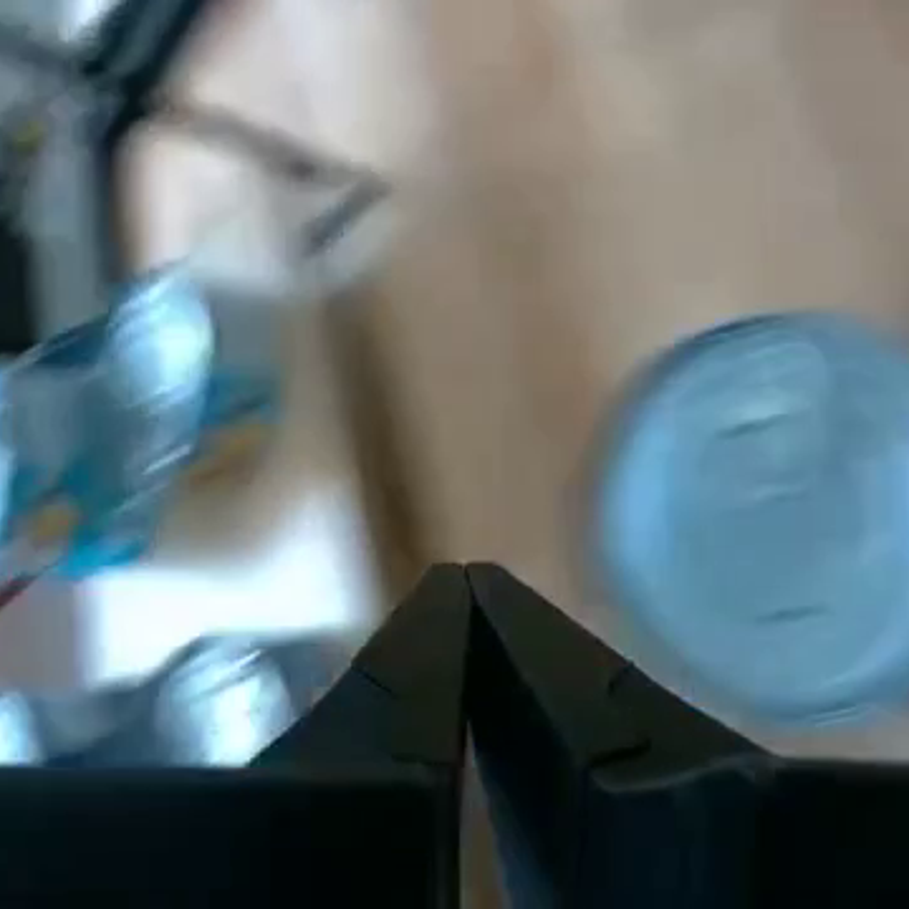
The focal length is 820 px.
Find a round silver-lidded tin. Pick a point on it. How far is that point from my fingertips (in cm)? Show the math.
Where the fingertips would meet: pixel (472, 606), depth ≈ 11.0 cm
Round silver-lidded tin: pixel (809, 491), depth ≈ 16.2 cm
Ahead = object depth - fingertip depth = 16.2 - 11.0 = 5.2 cm
Right of the fingertips ≈ 7.2 cm
Down from the fingertips ≈ -1.3 cm
Straight-line distance = √(ahead² + right² + down²) = √(5.2² + 7.2² + (-1.3)²) = 9.0 cm
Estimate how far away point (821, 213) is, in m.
0.19
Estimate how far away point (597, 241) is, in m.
0.24
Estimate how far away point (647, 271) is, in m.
0.23
